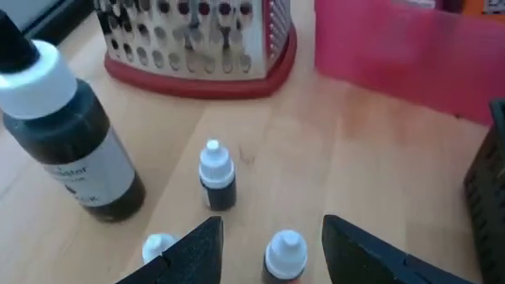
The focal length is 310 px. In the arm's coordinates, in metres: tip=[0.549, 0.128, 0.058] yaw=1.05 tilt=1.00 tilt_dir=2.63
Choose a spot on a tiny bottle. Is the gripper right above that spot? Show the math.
Tiny bottle: at (216, 168)
Going straight down, the gripper lands at: (268, 246)
Offset right in the image ≈ -0.022 m
Offset up in the image ≈ 0.039 m
Image right, in the arm's axes = (cos(yaw), sin(yaw)) = (cos(1.05), sin(1.05)) = (0.498, 0.867)
Image up, in the arm's axes = (-sin(yaw), cos(yaw)) = (-0.867, 0.498)
Move = offset right × image right + offset up × image up = -0.022 × (0.498, 0.867) + 0.039 × (-0.867, 0.498) = (-0.045, 0.000) m
Target = tip + move = (0.549, 0.128) + (-0.045, 0.000) = (0.504, 0.128) m
Length of the move = √((-0.045)² + 0.000²) = 0.045 m
Lined up (within 0.02 m)? 0.045 ≥ 0.02, so no
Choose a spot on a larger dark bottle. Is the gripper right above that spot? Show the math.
Larger dark bottle: at (57, 122)
Going straight down, the gripper lands at: (268, 246)
Offset right in the image ≈ -0.079 m
Offset up in the image ≈ 0.033 m
Image right, in the arm's axes = (cos(yaw), sin(yaw)) = (cos(1.05), sin(1.05)) = (0.498, 0.867)
Image up, in the arm's axes = (-sin(yaw), cos(yaw)) = (-0.867, 0.498)
Move = offset right × image right + offset up × image up = -0.079 × (0.498, 0.867) + 0.033 × (-0.867, 0.498) = (-0.068, -0.052) m
Target = tip + move = (0.549, 0.128) + (-0.068, -0.052) = (0.481, 0.076) m
Length of the move = √((-0.068)² + (-0.052)²) = 0.086 m
Lined up (within 0.02 m)? 0.086 ≥ 0.02, so no
